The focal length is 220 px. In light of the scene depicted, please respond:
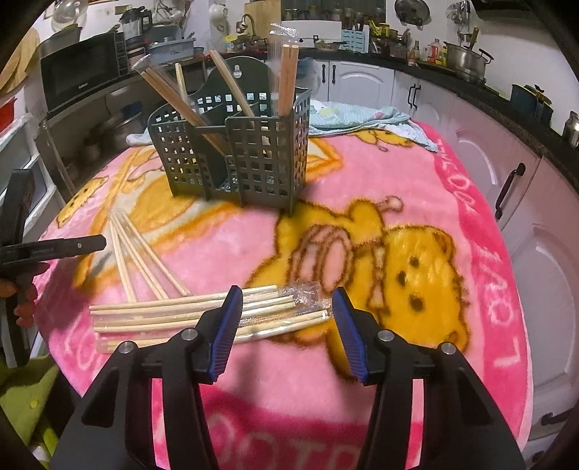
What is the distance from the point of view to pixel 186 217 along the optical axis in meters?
0.242

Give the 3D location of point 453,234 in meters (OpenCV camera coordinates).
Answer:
(0.194, -0.003, 0.207)

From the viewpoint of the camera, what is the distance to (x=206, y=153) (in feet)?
0.711

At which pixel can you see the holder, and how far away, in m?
(239, 152), 0.199 m

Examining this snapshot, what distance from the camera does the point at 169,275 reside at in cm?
18.8

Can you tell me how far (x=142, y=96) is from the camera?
41.55 inches

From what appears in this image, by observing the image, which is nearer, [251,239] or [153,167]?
[251,239]

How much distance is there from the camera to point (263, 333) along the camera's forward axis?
0.150m

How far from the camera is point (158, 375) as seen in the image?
0.061 meters

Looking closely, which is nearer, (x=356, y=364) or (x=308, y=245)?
(x=356, y=364)

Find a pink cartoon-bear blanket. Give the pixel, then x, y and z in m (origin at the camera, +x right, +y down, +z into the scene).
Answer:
[416,203], at (0.162, -0.043, 0.245)

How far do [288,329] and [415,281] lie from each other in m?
0.120

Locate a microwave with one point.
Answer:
(79, 72)

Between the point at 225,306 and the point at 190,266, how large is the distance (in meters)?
0.116

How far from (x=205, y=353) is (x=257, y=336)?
0.087 meters

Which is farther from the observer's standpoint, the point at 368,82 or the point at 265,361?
the point at 368,82

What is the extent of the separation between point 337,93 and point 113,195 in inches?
53.23

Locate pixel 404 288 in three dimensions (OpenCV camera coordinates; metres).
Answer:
(0.102, 0.045, 0.172)

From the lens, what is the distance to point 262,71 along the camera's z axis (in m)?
0.192

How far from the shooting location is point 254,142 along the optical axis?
0.187 metres
